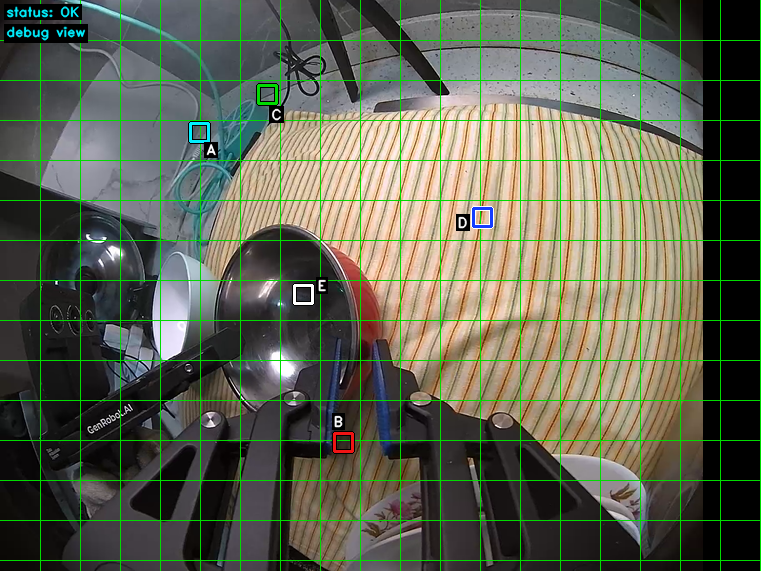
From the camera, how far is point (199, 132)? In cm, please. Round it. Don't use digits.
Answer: forty-two centimetres
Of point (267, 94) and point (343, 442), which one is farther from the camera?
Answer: point (267, 94)
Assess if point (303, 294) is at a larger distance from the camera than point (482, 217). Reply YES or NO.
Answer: YES
